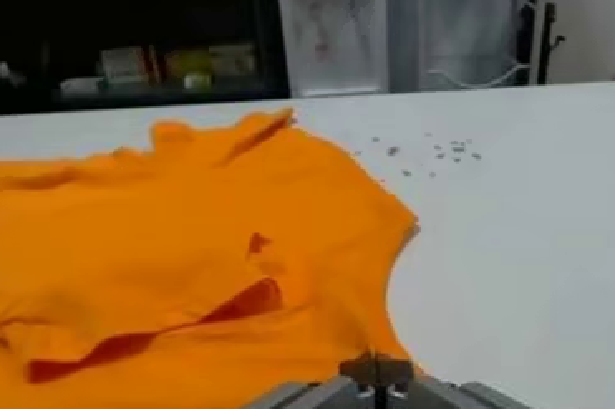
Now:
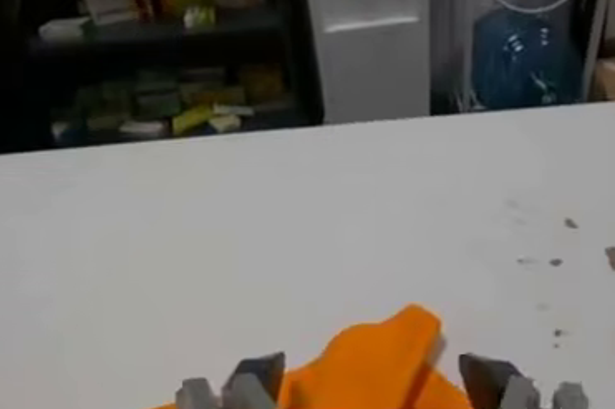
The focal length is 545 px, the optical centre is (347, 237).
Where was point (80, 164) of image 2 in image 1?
[84, 117]
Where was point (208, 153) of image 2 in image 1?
[169, 112]
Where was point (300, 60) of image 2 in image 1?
hidden
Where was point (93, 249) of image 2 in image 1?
[87, 151]
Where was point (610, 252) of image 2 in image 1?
[391, 149]
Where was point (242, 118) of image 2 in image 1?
hidden
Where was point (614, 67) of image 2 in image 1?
hidden
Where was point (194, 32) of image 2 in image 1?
[193, 91]
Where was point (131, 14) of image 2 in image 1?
[141, 76]
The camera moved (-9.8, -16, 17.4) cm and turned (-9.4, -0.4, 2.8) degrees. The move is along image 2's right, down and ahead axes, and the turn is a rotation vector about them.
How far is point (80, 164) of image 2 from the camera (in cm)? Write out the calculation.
Match in image 1: (84, 117)
Lens distortion: small
Corrected for the turn = (84, 117) rotated by (9.4, 0.4, -2.8) degrees = (68, 33)
Disparity in y = 33 - 164 = -131 px
Pixels from centre = 33 - 237 = -204 px
Depth = (focal length * move down - pixels from centre * move ahead) / disparity = (545 * (-16) - (-204) * 17.4) / (-131) = (-8720 - (-3549.6)) / (-131) = -5170.4 / (-131) = 39.5 cm
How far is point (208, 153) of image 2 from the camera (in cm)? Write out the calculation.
Match in image 1: (169, 112)
Lens distortion: small
Corrected for the turn = (169, 112) rotated by (9.4, 0.4, -2.8) degrees = (156, 23)
Disparity in y = 23 - 153 = -130 px
Pixels from centre = 23 - 237 = -214 px
Depth = (focal length * move down - pixels from centre * move ahead) / disparity = (545 * (-16) - (-214) * 17.4) / (-130) = (-8720 - (-3723.6)) / (-130) = -4996.4 / (-130) = 38.4 cm
